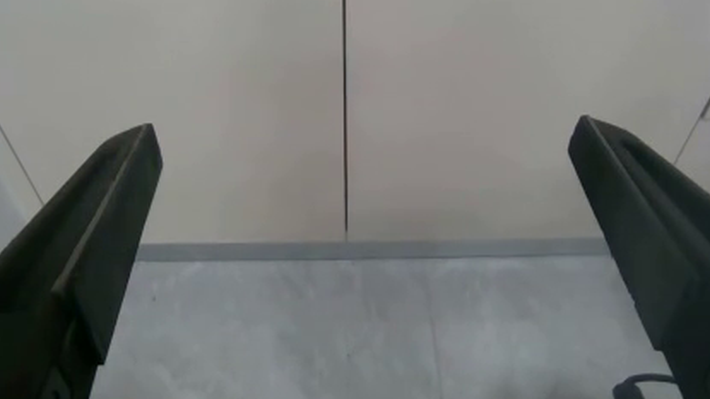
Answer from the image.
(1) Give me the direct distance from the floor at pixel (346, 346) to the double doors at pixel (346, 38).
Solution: About 43.2 cm.
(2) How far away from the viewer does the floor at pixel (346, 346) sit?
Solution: About 77.3 cm.
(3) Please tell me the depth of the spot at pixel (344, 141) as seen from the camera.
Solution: About 63.3 cm.
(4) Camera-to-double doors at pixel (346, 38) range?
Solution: About 53.3 cm.
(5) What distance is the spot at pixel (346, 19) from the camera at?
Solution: About 51.8 cm.
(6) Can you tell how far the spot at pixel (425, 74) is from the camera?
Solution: About 57.2 cm.
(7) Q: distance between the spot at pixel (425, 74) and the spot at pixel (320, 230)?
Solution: About 27.3 cm.
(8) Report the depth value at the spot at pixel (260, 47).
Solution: About 53.4 cm.
